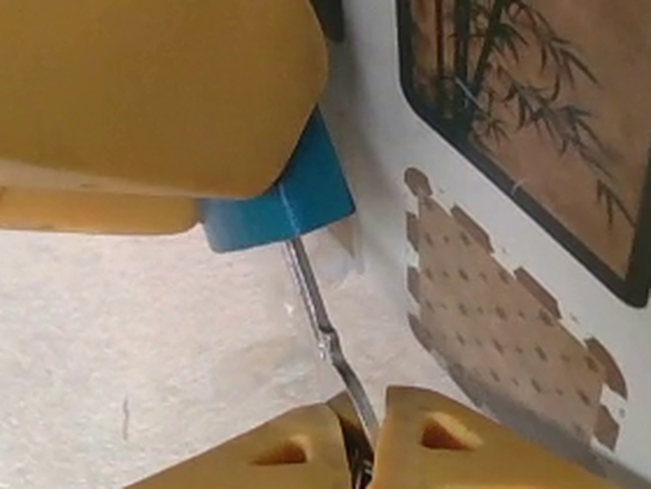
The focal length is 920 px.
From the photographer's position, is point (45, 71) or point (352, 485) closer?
point (45, 71)

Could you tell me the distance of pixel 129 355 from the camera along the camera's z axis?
18.3 centimetres

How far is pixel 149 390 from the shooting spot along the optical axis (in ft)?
0.59

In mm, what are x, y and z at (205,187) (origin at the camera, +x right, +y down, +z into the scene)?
(-10, -5, 74)

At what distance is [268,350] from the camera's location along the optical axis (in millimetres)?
176

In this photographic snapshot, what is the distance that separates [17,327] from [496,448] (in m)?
0.13

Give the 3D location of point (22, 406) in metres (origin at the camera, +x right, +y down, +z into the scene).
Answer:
(-0.058, 0.030, 0.184)

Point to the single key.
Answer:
[324,331]

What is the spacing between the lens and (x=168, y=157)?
0.227 ft

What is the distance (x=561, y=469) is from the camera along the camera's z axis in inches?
3.11

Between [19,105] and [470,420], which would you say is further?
[470,420]

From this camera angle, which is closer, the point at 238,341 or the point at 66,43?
the point at 66,43

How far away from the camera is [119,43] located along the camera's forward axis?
2.43 inches

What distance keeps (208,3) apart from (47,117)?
0.62 inches

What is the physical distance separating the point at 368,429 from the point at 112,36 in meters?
0.04

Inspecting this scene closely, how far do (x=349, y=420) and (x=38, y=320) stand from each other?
11.8cm

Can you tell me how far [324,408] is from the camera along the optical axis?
93 millimetres

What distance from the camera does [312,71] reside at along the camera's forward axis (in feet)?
0.26
